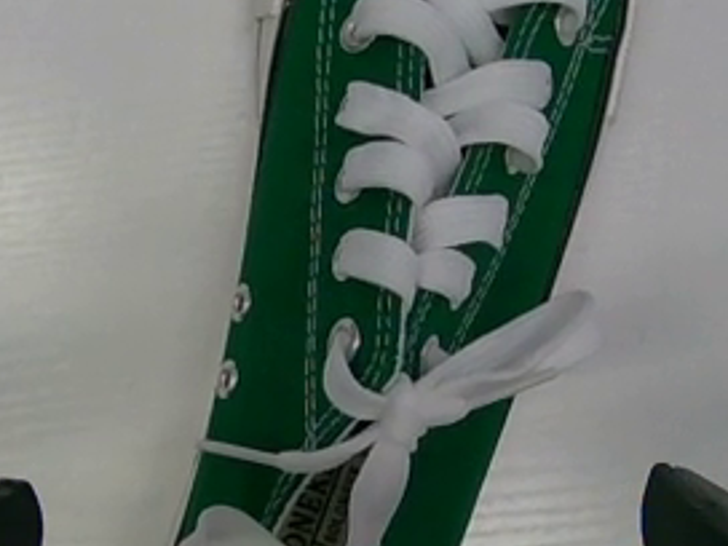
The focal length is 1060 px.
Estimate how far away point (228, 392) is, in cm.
23.7
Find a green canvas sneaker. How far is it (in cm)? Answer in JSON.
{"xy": [442, 22], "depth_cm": 22.0}
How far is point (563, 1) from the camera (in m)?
0.234
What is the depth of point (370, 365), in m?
0.200
